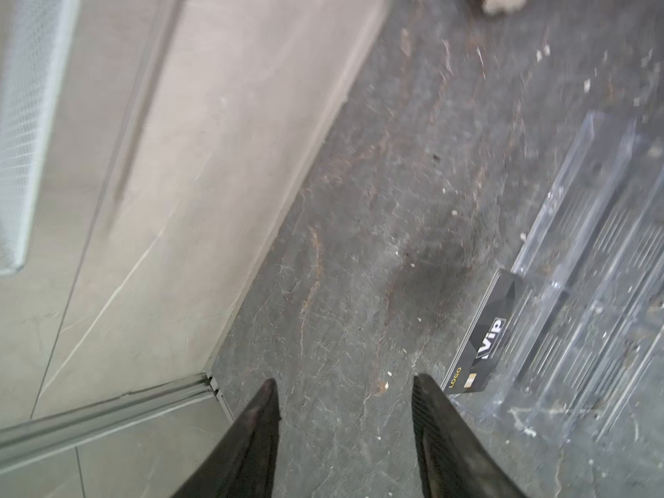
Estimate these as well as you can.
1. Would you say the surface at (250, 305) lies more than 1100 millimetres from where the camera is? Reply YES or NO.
NO
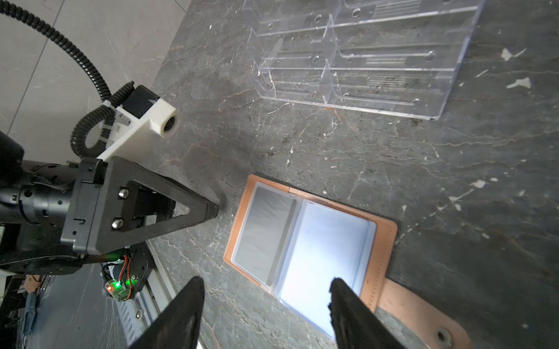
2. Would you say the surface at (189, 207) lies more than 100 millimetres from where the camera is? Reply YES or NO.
YES
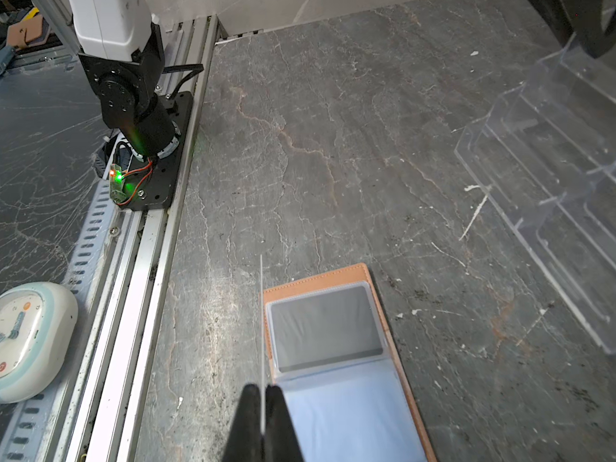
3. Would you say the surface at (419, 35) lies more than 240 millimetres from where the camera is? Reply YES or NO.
YES
